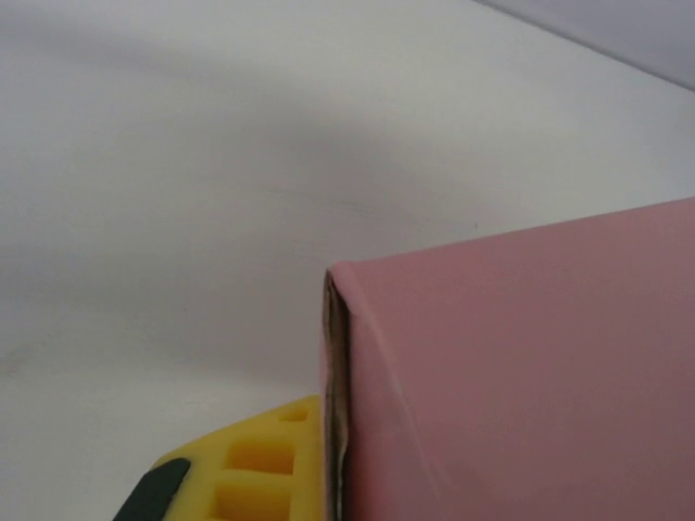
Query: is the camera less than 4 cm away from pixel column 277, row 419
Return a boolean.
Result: False
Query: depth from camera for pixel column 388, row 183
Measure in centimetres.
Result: About 30.0 cm from the camera.
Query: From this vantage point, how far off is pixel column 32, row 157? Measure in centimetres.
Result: The depth is 21.6 cm.
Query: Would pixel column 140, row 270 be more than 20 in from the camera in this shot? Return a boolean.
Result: False
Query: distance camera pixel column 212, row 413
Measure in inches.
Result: Maybe 8.1 in.
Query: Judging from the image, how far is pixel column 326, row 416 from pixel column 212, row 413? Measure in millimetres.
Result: Roughly 146 mm in a straight line.
